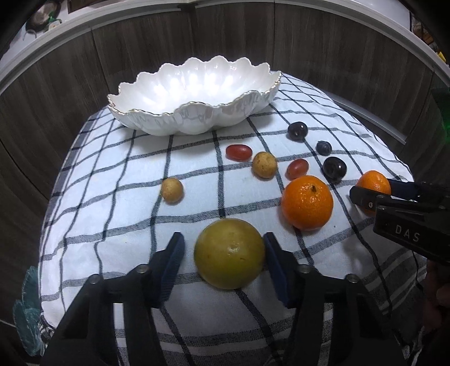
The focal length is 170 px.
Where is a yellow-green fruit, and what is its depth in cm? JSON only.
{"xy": [229, 253], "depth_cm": 8.9}
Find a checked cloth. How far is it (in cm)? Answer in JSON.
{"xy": [112, 213], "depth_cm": 15.4}
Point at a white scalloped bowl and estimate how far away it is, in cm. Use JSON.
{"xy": [194, 93], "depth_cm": 30.7}
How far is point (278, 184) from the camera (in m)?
0.167
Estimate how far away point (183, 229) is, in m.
0.141
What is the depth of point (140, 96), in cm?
26.8
